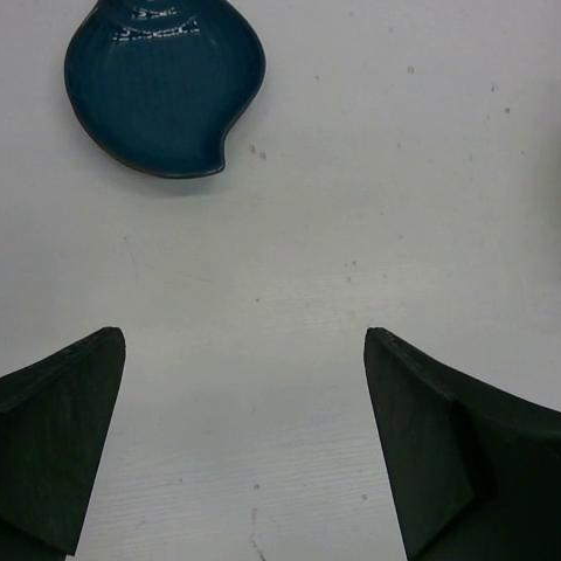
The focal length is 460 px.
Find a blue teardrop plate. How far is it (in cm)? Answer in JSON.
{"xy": [165, 98], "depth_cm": 37.4}
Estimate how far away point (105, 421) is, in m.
0.14
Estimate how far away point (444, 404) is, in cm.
8.5
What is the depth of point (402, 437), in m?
0.11
